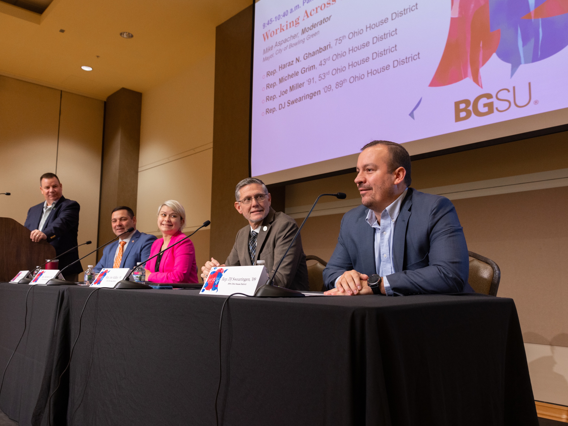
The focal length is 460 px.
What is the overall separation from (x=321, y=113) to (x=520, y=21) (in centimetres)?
124

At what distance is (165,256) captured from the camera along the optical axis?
2549mm

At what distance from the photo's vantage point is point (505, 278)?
7.87ft

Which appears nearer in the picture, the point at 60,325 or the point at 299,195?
the point at 60,325

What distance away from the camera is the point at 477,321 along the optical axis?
982 millimetres

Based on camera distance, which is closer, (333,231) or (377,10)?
(377,10)

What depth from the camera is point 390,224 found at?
156cm

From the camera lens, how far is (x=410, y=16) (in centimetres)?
252

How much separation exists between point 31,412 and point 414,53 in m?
2.39

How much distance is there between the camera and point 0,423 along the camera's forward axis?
6.01 feet

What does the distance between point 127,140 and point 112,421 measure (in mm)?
4836

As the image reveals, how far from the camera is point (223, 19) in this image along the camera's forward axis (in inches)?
165

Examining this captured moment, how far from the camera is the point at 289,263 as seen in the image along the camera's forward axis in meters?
1.88

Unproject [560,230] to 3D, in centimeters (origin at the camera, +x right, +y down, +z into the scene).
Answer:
(135, 9, 222)

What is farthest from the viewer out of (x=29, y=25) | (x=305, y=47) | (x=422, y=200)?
(x=29, y=25)

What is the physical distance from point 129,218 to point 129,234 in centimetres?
22

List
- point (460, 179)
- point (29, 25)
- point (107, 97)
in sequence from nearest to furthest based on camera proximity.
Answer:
1. point (460, 179)
2. point (29, 25)
3. point (107, 97)

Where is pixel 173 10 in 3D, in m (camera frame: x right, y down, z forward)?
(-0.96, -1.76, 4.09)

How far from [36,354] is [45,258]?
1220mm

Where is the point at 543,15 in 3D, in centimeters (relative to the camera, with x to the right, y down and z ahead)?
(114, -87, 201)

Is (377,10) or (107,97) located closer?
(377,10)

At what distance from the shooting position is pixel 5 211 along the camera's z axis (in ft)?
16.8

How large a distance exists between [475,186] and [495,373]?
5.69ft
